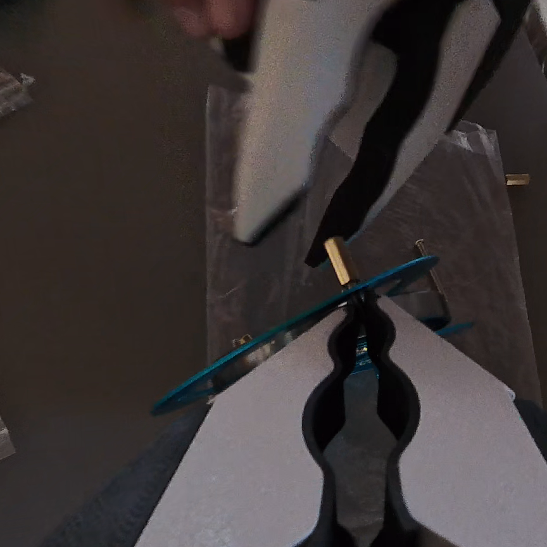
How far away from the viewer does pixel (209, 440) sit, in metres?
Its depth is about 0.087 metres.
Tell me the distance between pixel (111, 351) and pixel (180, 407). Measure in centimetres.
Roughly 4.1 centimetres.
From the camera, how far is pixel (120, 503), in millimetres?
I'd estimate 76 millimetres.
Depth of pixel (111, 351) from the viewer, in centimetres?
25.4 centimetres or so.
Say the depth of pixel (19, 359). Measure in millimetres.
251 millimetres or so.
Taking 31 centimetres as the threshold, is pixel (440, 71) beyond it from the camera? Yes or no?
No.
